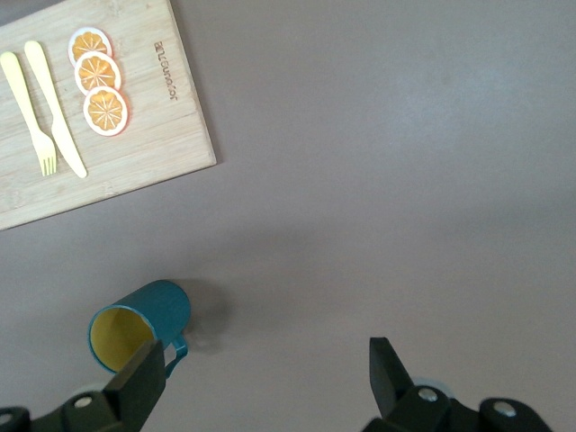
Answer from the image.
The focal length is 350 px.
Checking: how far is the cutting board at x=171, y=67 from the surface at x=250, y=87 in millimeters? No need to be exact. Number only. 95
Checking: how far is the surface at x=311, y=312 from the surface at x=400, y=46 in millimeters? No need to be exact. Number only. 329
Checking: how far is the surface at x=115, y=85 from the surface at x=555, y=176 in millimeters? No need to be exact. Number only. 515
Checking: how far is the surface at x=446, y=49 from the surface at x=495, y=231 in millimeters? No need to be exact. Number only. 211
How much distance separates the camera from the cutting board at x=171, y=67 in millimeters? No need to be exact. Number only. 405
What depth does the camera see the surface at x=311, y=312 at in millimeters? No need to be exact. Number only. 437
